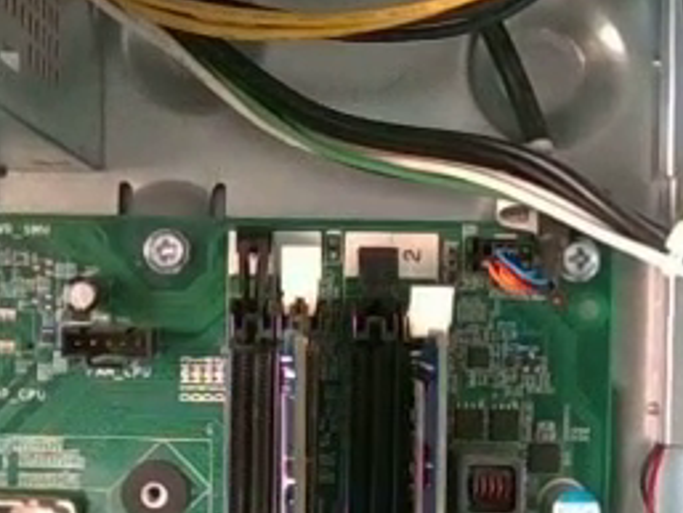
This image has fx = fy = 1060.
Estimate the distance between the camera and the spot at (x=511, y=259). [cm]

18.7 cm

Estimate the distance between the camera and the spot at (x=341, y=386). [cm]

17.7 cm

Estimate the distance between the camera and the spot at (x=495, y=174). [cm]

18.6 cm

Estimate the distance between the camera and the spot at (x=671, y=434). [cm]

19.5 cm

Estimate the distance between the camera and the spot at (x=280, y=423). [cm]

16.9 cm

